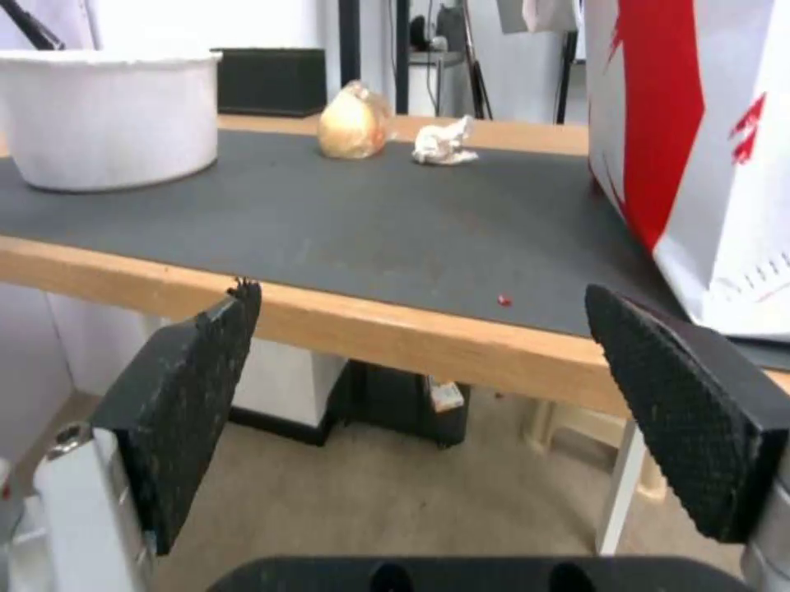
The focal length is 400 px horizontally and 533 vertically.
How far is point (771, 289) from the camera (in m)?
0.190
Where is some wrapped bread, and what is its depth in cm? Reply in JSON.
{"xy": [354, 122], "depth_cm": 50.6}
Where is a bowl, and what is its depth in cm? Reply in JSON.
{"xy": [107, 115], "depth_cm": 36.4}
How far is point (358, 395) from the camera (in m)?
1.298
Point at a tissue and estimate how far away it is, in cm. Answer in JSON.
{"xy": [444, 142], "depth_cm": 47.9}
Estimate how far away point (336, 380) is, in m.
1.338
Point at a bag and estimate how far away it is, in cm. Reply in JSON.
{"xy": [699, 141], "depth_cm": 20.2}
